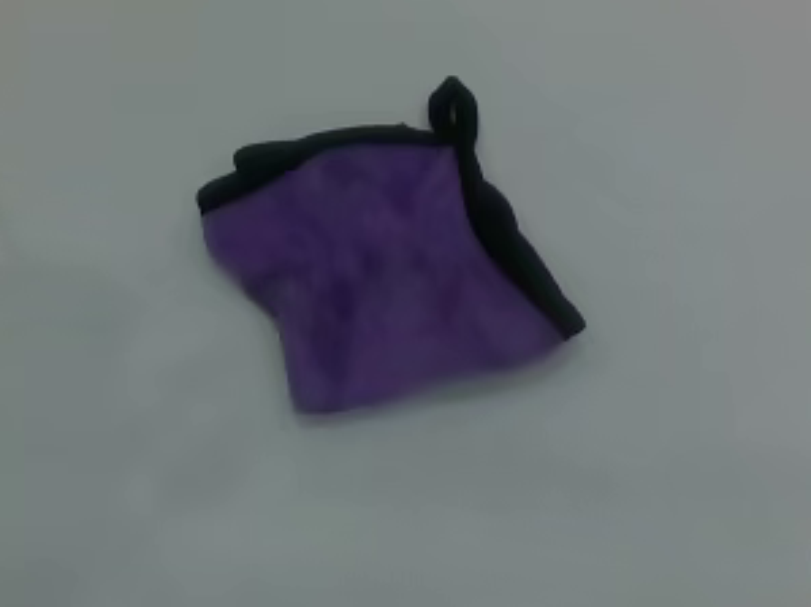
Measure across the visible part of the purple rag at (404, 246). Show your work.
True size ≈ 9.8 cm
Edges: (267, 314), (503, 198)
Size in the image = √((503 − 267)² + (314 − 198)²) = 263 px
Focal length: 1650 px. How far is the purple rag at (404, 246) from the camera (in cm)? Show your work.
Distance = focal length × true size ÷ size in the image = 1650 × 9.8 ÷ 263 = 61.5 cm
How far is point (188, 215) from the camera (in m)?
0.628
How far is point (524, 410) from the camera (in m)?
0.568
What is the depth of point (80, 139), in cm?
65.5
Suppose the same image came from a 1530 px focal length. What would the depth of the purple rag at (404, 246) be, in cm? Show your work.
Distance = focal length × true size ÷ size in the image = 1530 × 9.8 ÷ 263 = 57.0 cm
